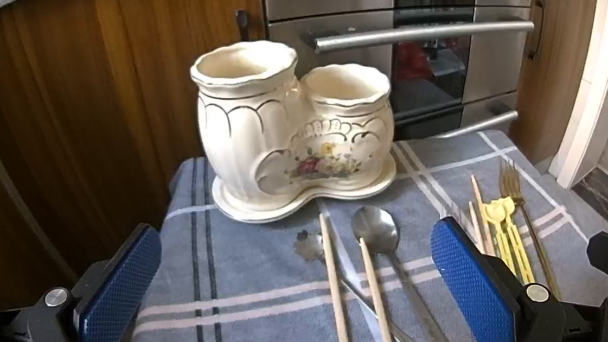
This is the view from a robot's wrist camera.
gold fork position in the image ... (513, 184)
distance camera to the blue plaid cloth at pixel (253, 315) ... 23.0 cm
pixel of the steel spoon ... (378, 234)
